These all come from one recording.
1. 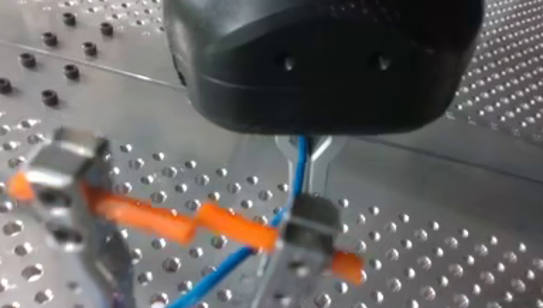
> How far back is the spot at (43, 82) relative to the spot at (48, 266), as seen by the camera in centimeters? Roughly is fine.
8cm
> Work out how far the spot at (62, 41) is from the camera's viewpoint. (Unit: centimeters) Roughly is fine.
32cm
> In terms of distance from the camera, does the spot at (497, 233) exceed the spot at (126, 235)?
yes
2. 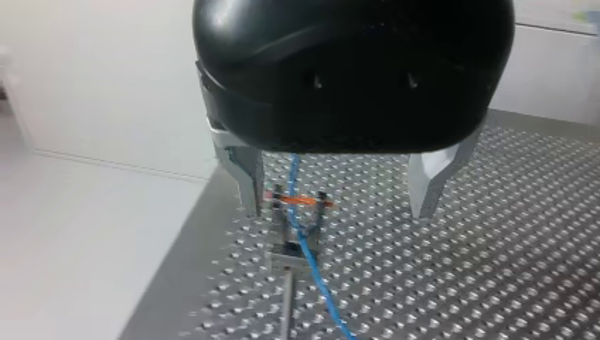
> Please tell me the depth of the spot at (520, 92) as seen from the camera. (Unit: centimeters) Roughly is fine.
113cm
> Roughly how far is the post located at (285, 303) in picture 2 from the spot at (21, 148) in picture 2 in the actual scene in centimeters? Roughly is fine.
176cm
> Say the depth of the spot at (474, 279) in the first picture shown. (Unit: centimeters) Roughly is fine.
25cm
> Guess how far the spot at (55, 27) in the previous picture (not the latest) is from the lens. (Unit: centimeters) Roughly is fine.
33cm
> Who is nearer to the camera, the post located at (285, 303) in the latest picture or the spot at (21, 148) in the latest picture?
the post located at (285, 303) in the latest picture
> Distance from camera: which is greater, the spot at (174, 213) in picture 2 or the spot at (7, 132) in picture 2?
the spot at (7, 132) in picture 2
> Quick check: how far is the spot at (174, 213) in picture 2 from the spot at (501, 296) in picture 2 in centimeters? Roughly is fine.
121cm
